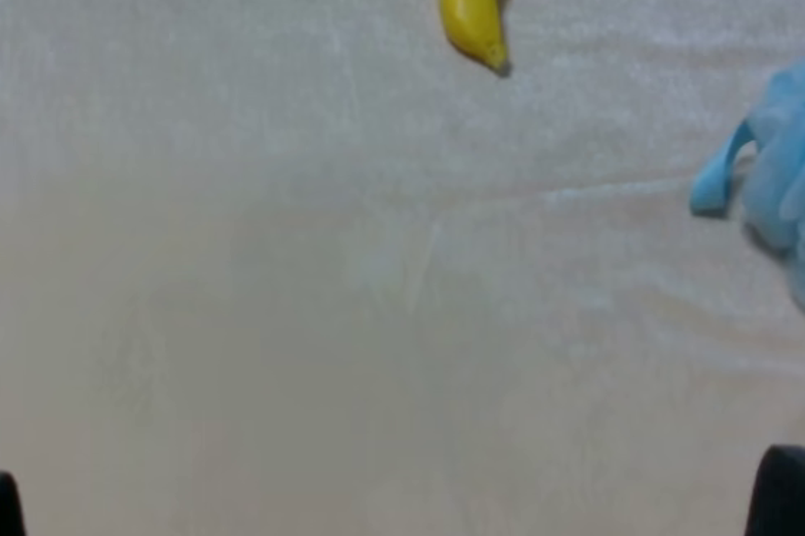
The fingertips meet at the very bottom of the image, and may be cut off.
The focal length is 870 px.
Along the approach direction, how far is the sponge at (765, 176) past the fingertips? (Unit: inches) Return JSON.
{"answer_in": 12.9}

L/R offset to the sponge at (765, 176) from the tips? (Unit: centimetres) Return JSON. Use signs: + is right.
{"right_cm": 20.5}

